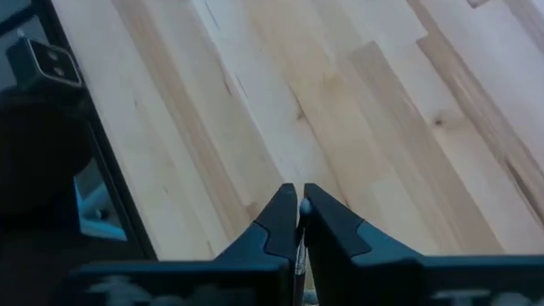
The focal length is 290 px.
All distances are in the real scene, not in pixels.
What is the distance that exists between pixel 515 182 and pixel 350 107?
149mm

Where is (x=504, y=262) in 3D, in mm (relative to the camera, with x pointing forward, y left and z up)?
(35, -28, -13)

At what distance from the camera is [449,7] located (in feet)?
0.857

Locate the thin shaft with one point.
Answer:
(300, 259)

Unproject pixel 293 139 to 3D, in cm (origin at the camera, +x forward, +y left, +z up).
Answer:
(27.3, -2.0, 1.3)

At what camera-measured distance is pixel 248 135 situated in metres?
0.280

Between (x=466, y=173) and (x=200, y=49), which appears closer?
(x=466, y=173)

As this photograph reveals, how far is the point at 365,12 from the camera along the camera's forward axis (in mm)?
273

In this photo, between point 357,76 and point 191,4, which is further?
point 191,4

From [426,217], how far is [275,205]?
8.35 inches

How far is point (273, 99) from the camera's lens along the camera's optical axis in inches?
10.99

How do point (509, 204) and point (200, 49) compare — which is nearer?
point (509, 204)

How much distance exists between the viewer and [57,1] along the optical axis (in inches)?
12.95

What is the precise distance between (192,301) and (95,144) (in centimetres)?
31.9

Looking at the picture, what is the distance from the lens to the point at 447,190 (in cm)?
24.8

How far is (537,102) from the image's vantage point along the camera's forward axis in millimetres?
243

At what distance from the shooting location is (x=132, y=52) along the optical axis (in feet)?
1.010

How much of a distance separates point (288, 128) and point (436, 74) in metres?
0.139
